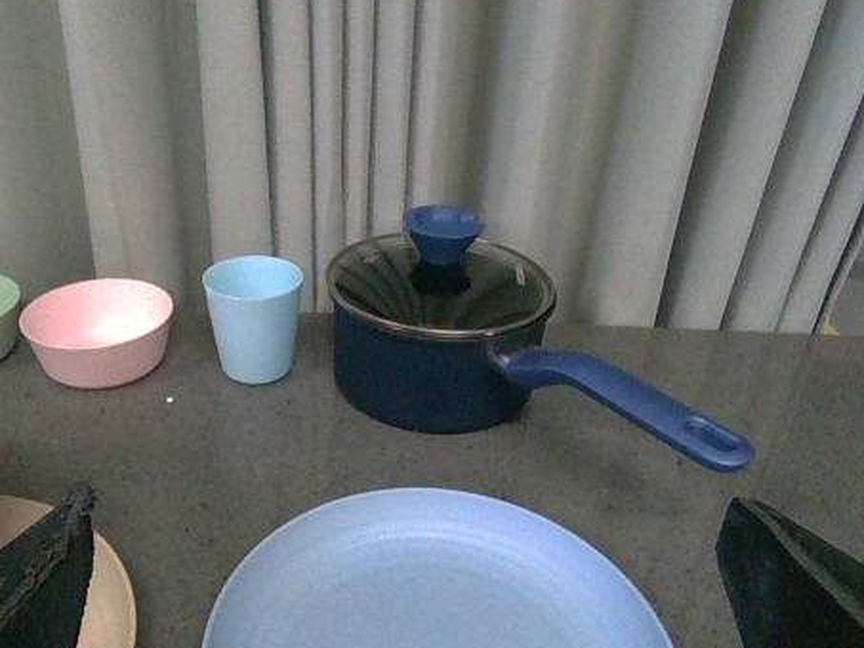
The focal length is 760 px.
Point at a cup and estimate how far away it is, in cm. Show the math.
Position in the image: (252, 279)
Edges: (252, 256), (252, 384)
Apparent size = 384 - 256 = 128 px
Real size ≈ 10.8 cm
Distance from the camera = focal length × real size / apparent size = 760 × 10.8 / 128 = 64.1 cm
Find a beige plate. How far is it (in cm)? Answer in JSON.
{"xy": [100, 637], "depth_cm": 37.3}
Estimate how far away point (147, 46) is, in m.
0.610
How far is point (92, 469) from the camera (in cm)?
51.3
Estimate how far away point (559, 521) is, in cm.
47.8
